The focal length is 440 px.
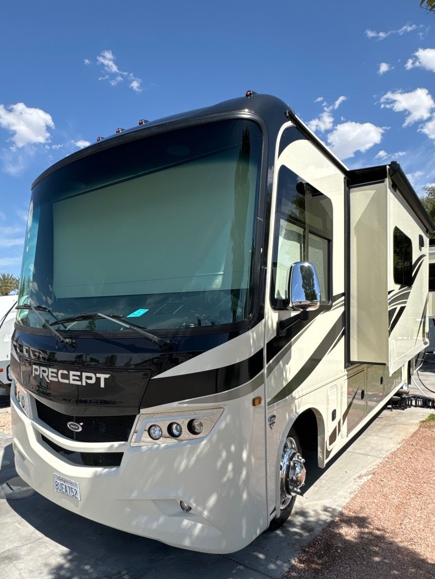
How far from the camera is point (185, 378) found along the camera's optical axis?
252 cm

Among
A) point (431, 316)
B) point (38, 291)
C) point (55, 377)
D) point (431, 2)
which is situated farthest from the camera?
point (431, 316)

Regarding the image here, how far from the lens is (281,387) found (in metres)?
3.00

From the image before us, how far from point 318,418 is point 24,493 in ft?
10.6

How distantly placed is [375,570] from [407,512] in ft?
3.47

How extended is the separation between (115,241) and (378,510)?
10.9 feet

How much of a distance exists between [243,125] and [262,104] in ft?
0.84

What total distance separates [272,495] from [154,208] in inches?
85.2

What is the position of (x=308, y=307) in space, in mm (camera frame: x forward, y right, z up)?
(2929, 601, -125)

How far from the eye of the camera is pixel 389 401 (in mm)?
7701

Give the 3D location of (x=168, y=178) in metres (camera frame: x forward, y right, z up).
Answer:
(3.14, -0.34, 0.76)

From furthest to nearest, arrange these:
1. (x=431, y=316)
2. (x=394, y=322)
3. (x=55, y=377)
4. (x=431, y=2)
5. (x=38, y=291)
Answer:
(x=431, y=316), (x=394, y=322), (x=38, y=291), (x=55, y=377), (x=431, y=2)

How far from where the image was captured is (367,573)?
2.93m

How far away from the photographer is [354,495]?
423cm

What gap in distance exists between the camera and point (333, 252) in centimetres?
393

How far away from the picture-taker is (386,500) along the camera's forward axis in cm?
409

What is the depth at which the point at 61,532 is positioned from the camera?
144 inches

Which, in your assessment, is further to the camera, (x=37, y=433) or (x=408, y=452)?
(x=408, y=452)

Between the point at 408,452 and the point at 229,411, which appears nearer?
the point at 229,411

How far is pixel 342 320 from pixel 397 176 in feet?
5.58

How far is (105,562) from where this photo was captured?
3161 millimetres

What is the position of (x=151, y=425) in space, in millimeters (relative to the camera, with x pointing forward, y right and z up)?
(2577, -403, -826)

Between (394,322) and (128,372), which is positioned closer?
(128,372)
